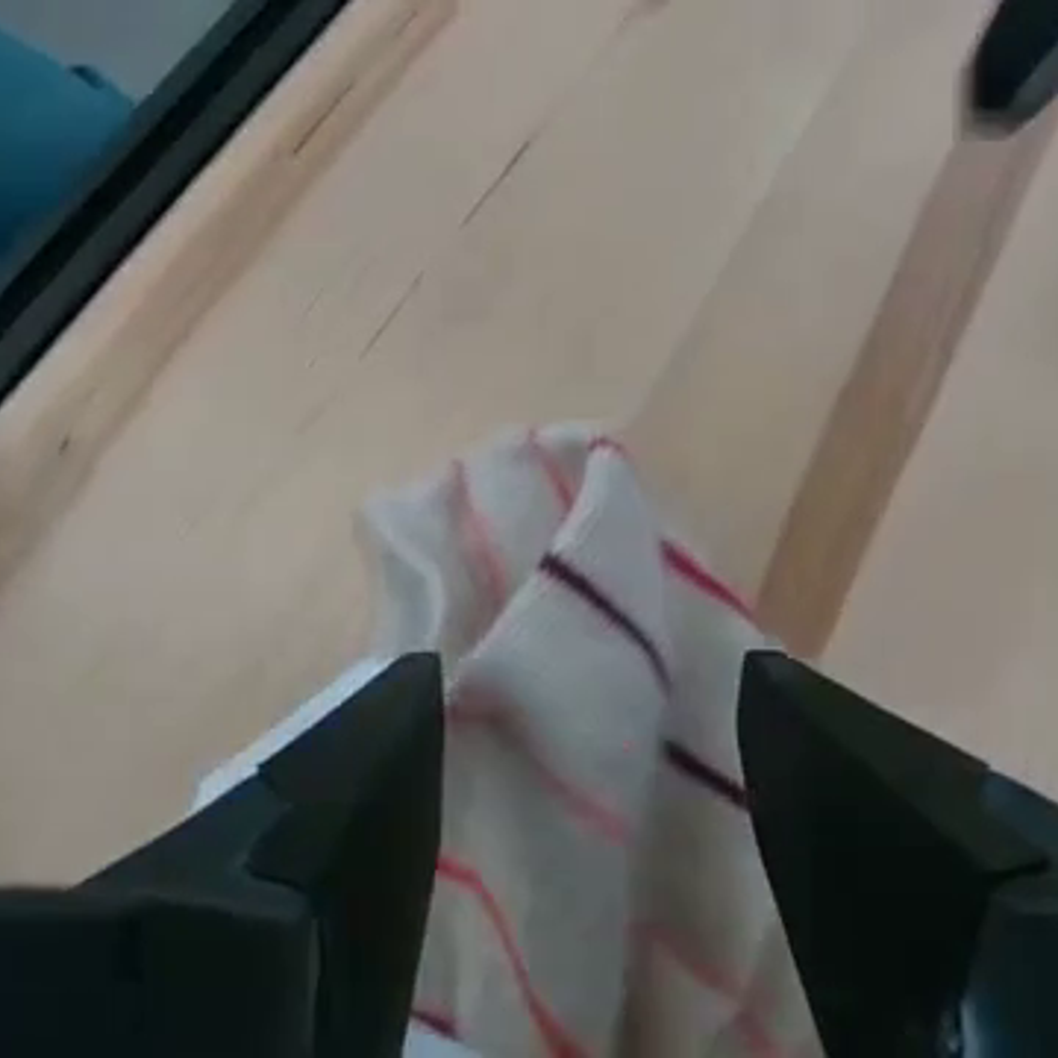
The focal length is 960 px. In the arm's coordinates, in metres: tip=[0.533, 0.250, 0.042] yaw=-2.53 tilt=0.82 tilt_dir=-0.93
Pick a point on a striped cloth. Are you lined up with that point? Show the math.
Striped cloth: at (603, 941)
Going straight down, the gripper lands at: (580, 731)
Offset right in the image ≈ 0.002 m
Offset up in the image ≈ -0.025 m
Image right, in the arm's axes = (cos(yaw), sin(yaw)) = (cos(-2.53), sin(-2.53)) = (-0.819, -0.574)
Image up, in the arm's axes = (-sin(yaw), cos(yaw)) = (0.574, -0.819)
Move = offset right * image right + offset up * image up = 0.002 * (-0.819, -0.574) + (-0.025) * (0.574, -0.819) = (-0.016, 0.019) m
Target = tip + move = (0.533, 0.250) + (-0.016, 0.019) = (0.517, 0.269) m
Length of the move = sqrt((-0.016)^2 + 0.019^2) = 0.025 m
Lined up (within 0.02 m)? 0.025 >= 0.02, so no
